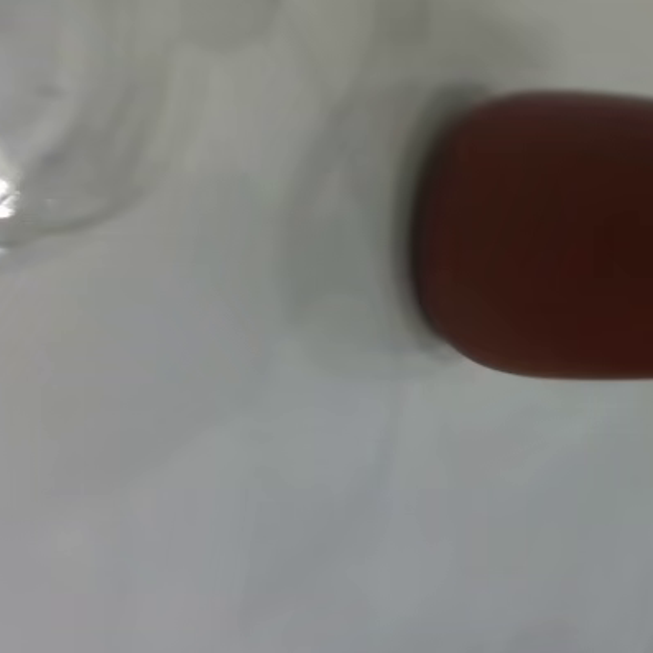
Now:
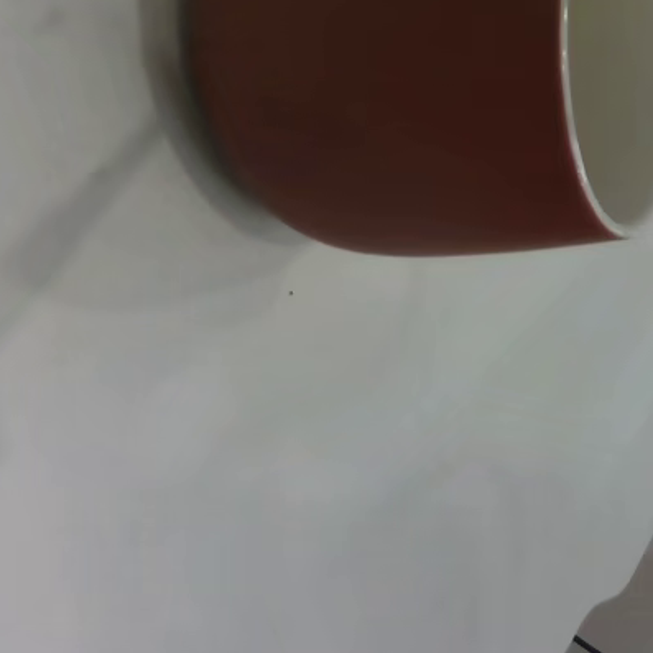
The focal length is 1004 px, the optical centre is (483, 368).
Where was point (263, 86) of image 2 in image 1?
[475, 248]
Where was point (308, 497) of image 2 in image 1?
[420, 563]
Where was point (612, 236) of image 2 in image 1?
out of view
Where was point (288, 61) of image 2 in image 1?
[497, 234]
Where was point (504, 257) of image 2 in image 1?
[561, 412]
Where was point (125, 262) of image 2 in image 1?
[358, 353]
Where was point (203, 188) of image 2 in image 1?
[404, 313]
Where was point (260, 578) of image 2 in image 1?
[383, 617]
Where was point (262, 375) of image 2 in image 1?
[411, 457]
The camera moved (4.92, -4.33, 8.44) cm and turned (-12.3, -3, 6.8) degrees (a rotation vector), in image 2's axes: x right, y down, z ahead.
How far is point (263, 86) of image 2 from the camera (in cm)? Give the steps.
In image 1: (475, 248)
Lens distortion: small
Corrected for the turn = (475, 248) rotated by (12.3, 3, -6.8) degrees = (500, 19)
Shift in x = 500 - 263 = 237 px
Pixels from centre = 500 - 483 = 17 px
Depth = (focal length * move right - pixels from centre * move ahead) / shift = (1004 * 4.92 - 17 * 8.44) / 237 = (4939.68 - 143.48) / 237 = 4796.2 / 237 = 20.2 cm
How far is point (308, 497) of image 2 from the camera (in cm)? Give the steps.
In image 1: (420, 563)
Lens distortion: small
Corrected for the turn = (420, 563) rotated by (12.3, 3, -6.8) degrees = (484, 348)
Shift in x = 484 - 308 = 176 px
Pixels from centre = 484 - 483 = 1 px
Depth = (focal length * move right - pixels from centre * move ahead) / shift = (1004 * 4.92 - 1 * 8.44) / 176 = (4939.68 - 8.44) / 176 = 4931.24 / 176 = 28.0 cm
